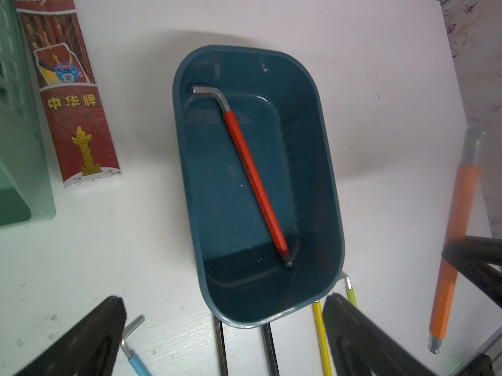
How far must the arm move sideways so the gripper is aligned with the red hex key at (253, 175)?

4 centimetres to the right

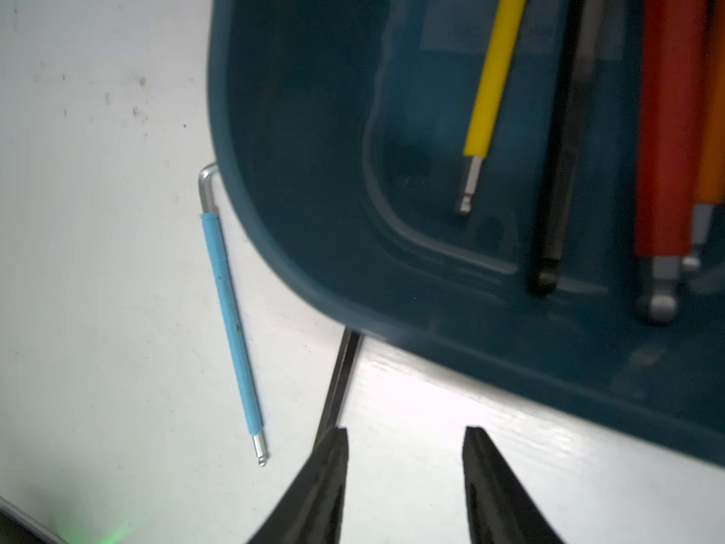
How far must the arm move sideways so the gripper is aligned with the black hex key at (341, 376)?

3 centimetres to the left

